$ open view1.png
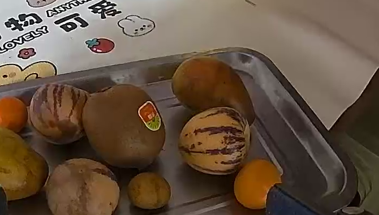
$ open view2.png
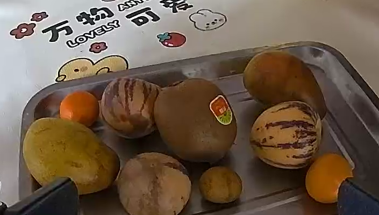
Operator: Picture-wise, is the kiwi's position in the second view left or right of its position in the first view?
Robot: Right
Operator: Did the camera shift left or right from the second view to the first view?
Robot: Right
